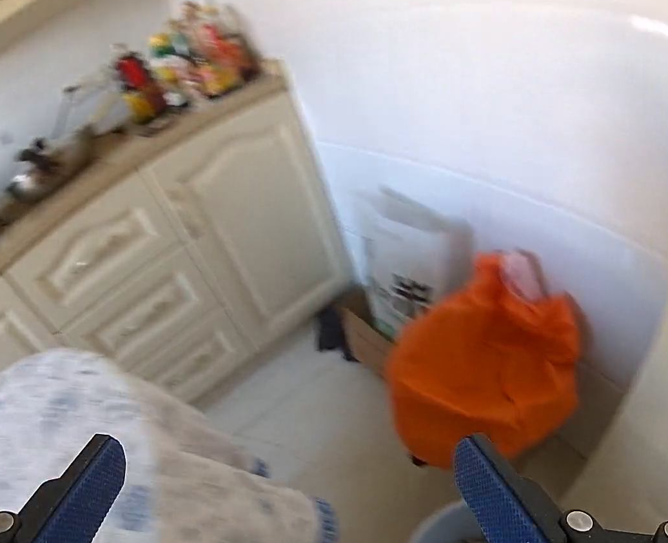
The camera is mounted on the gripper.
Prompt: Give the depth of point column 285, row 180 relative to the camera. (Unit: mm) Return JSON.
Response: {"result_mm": 1001}

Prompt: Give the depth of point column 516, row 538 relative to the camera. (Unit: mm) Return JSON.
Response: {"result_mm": 67}

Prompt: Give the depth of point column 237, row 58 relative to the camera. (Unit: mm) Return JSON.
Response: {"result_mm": 873}

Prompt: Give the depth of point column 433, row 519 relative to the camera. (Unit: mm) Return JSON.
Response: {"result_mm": 526}

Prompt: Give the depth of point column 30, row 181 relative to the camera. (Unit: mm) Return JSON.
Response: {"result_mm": 750}

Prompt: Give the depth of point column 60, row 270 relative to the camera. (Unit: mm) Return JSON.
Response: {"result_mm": 726}

